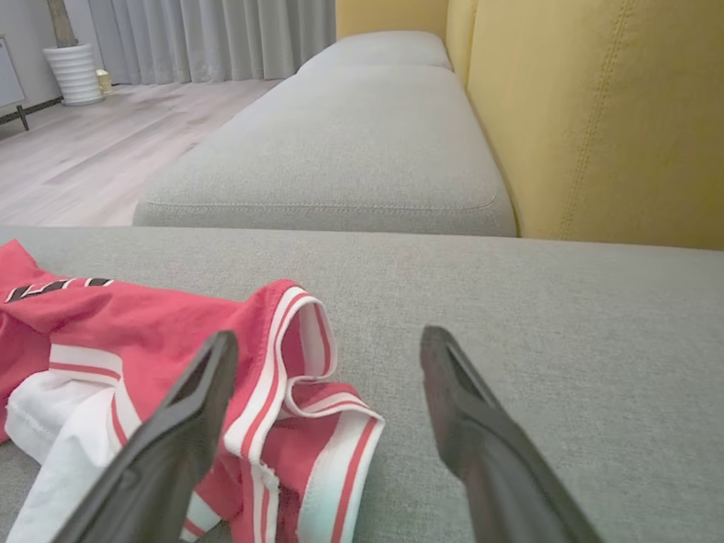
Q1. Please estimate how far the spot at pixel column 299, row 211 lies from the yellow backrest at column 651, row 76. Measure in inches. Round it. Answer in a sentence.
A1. In the real scene, the spot at pixel column 299, row 211 and the yellow backrest at column 651, row 76 are separated by 16 inches, point to point.

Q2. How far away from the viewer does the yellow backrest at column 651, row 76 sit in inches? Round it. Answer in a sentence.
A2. Looking through the camera, the yellow backrest at column 651, row 76 is about 18 inches away.

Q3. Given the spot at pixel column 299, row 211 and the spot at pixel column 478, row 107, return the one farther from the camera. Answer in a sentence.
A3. Of the pair the spot at pixel column 299, row 211 and the spot at pixel column 478, row 107, the one farther out is the spot at pixel column 478, row 107.

